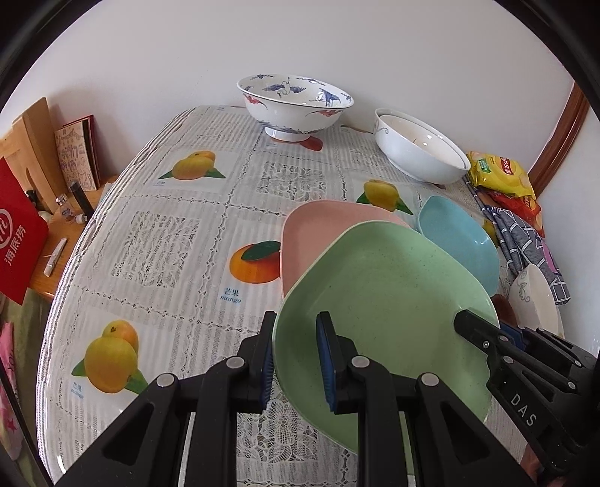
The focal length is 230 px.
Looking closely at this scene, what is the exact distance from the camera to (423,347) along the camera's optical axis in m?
0.133

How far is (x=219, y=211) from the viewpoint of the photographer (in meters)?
0.224

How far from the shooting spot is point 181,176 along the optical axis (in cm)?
24.5

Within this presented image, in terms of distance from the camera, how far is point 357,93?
360 millimetres

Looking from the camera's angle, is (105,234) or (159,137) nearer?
(105,234)

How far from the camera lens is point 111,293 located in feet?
0.511

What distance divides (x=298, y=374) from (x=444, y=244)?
0.258 meters

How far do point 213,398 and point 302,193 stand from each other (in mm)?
234

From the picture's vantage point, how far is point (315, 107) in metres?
0.238

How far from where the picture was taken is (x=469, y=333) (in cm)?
12.3

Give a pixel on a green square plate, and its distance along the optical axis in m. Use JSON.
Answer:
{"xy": [379, 295], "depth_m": 0.148}

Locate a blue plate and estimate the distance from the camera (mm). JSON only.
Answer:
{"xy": [461, 239], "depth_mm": 270}

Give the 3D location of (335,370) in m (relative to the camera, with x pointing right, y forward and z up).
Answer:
(0.014, 0.074, -0.039)

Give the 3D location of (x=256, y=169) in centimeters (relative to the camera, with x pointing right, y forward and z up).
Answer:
(-5.0, 27.1, 11.6)

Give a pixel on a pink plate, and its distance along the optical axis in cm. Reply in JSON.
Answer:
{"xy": [319, 232], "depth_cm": 20.9}

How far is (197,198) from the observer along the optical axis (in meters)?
0.229

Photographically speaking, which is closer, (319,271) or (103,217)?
(319,271)

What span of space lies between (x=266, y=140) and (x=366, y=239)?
0.254 meters

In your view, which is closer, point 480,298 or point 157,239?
point 480,298

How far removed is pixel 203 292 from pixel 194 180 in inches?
5.77
